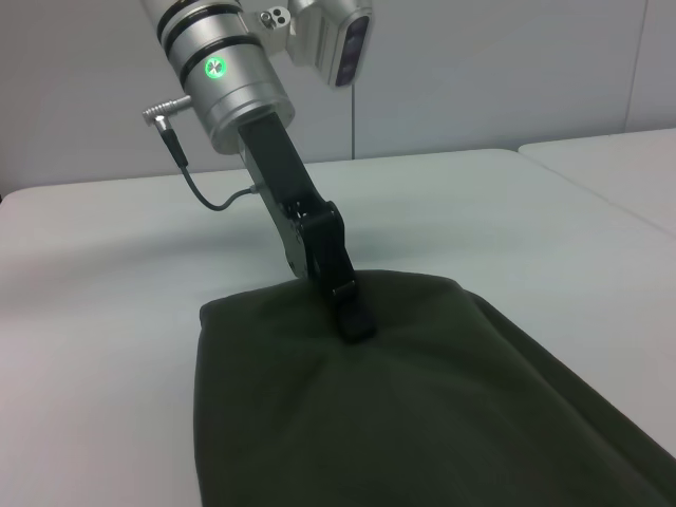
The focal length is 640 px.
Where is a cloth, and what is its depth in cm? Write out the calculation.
Position in the image: (447, 411)
Opposite edges: (195, 389), (590, 389)
Size in the image = 590 - 195 = 395 px
Real size ≈ 22.1 cm
Depth = focal length · real size / size in the image = 640 · 22.1 / 395 = 35.8 cm
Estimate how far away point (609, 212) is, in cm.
61.5
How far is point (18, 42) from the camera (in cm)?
64.7
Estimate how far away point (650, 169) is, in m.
0.730
